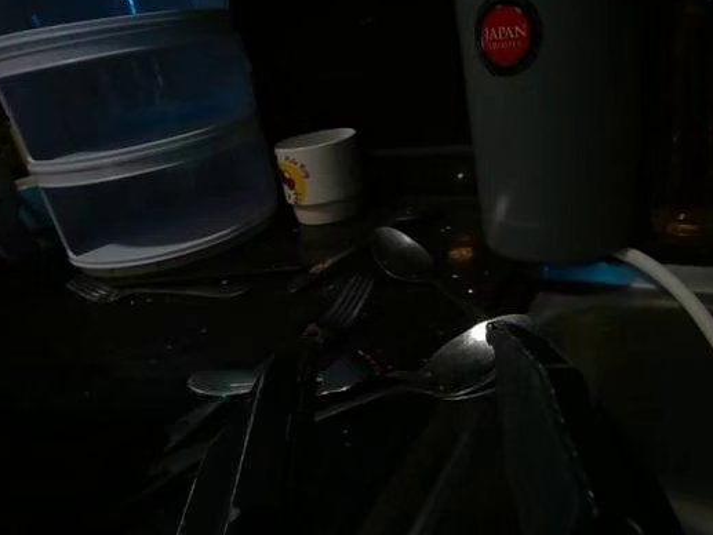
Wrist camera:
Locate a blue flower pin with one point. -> I can't spot any blue flower pin.
Locate a shiny spoon with one point. -> (454, 360)
